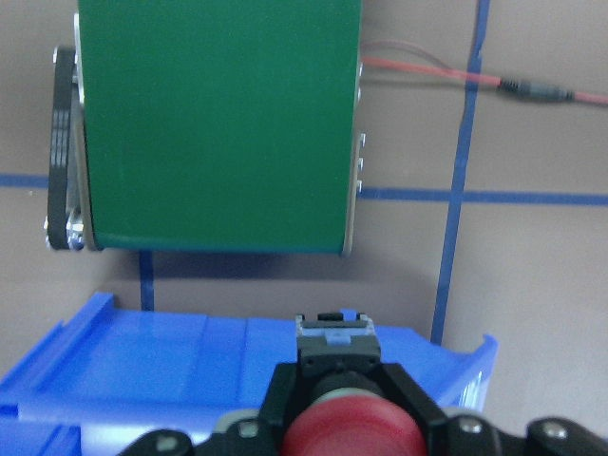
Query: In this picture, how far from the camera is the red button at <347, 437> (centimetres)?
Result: Roughly 10.6 centimetres
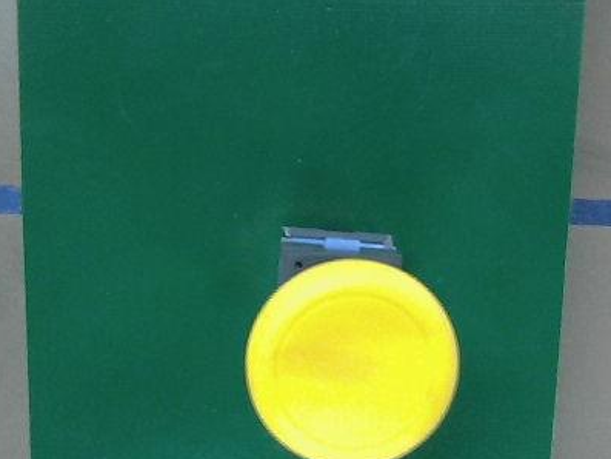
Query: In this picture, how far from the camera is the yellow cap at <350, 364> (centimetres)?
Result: Roughly 15.2 centimetres
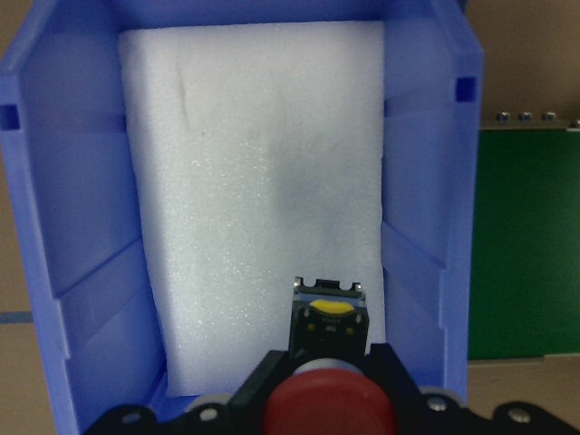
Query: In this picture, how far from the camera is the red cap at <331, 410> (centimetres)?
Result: Roughly 11.1 centimetres
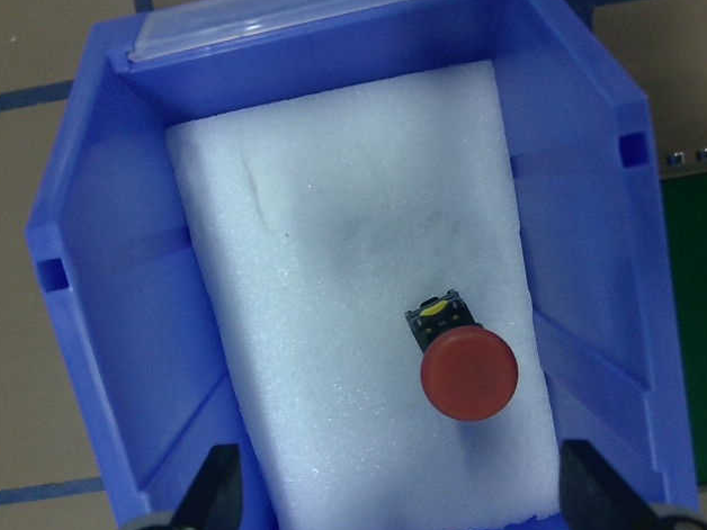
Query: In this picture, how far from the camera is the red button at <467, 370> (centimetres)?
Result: Roughly 20.2 centimetres
